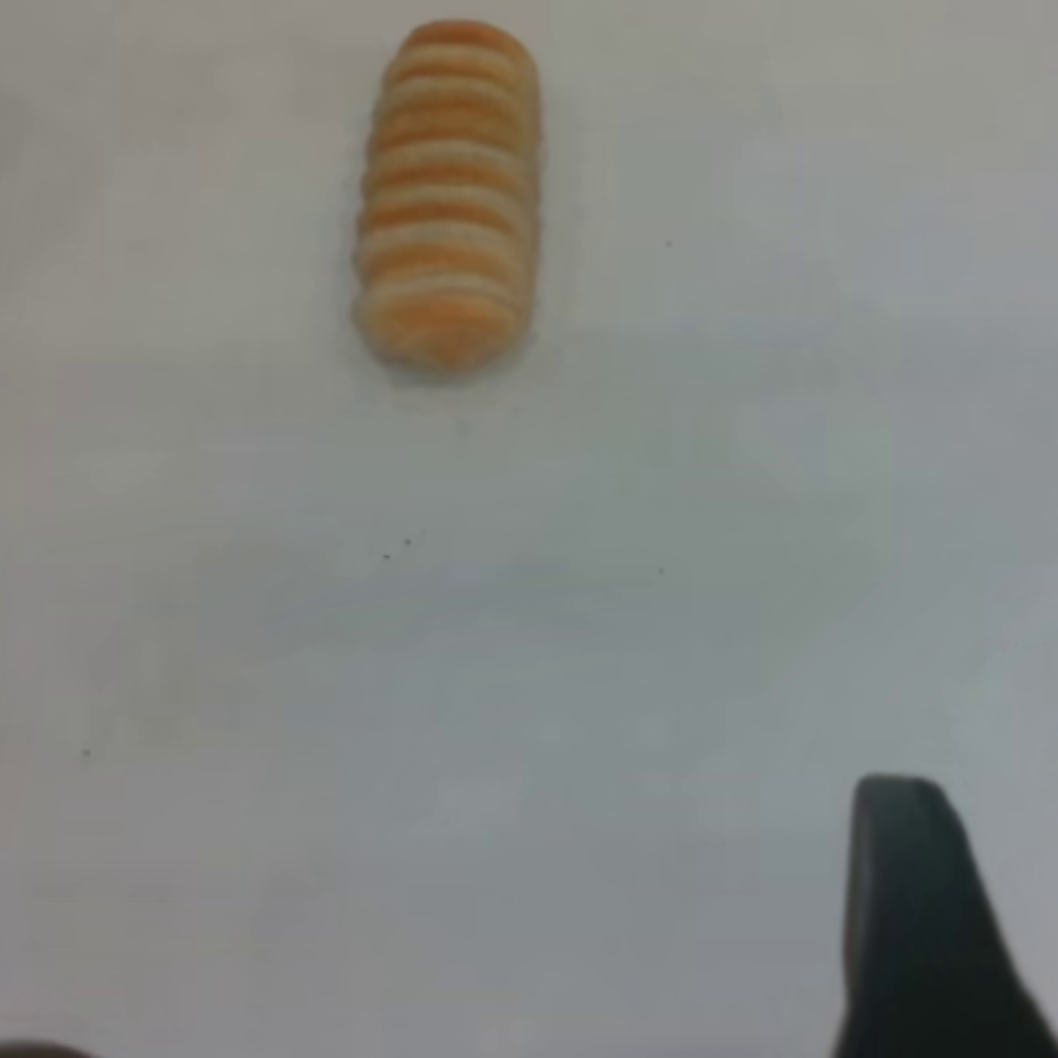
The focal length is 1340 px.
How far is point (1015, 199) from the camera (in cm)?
53.7
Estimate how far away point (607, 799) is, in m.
0.43
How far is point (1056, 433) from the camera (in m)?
0.49
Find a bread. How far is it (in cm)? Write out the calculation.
Position in the image: (446, 252)
Edges: (365, 189), (536, 201)
Span in the image = √((536 - 365)² + (201 - 189)²) = 171 px
Physical span ≈ 6.2 cm
Depth = focal length · physical span / span in the image = 1340 · 6.2 / 171 = 48.6 cm
